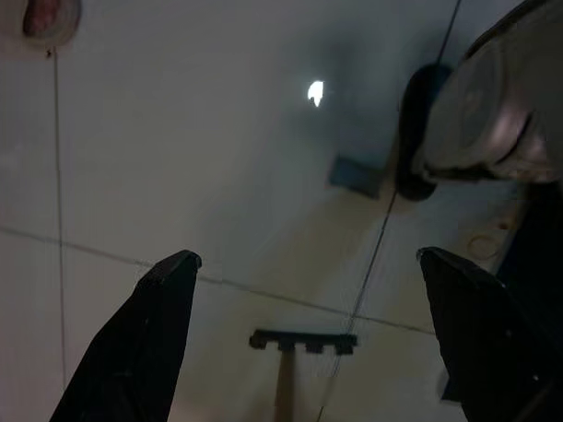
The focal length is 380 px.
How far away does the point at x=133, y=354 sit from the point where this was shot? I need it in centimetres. 6.9cm
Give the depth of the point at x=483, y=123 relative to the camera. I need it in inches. 8.9in
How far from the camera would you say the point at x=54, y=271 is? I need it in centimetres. 73.0cm
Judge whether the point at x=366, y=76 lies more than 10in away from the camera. Yes
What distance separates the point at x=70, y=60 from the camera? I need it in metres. 0.580m
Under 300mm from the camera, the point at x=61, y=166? No
